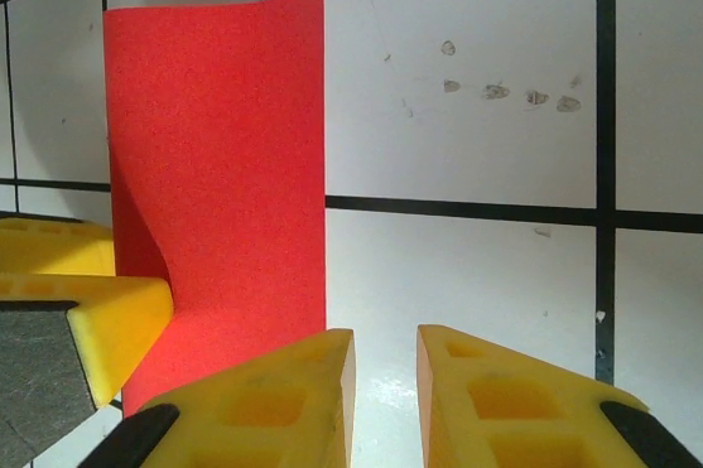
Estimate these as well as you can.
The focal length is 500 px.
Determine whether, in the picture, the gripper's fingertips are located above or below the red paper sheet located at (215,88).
below
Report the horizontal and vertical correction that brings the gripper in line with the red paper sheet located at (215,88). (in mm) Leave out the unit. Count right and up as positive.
-57, 21
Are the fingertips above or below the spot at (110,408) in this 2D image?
above
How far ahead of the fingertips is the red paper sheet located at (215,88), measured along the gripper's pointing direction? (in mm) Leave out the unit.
99
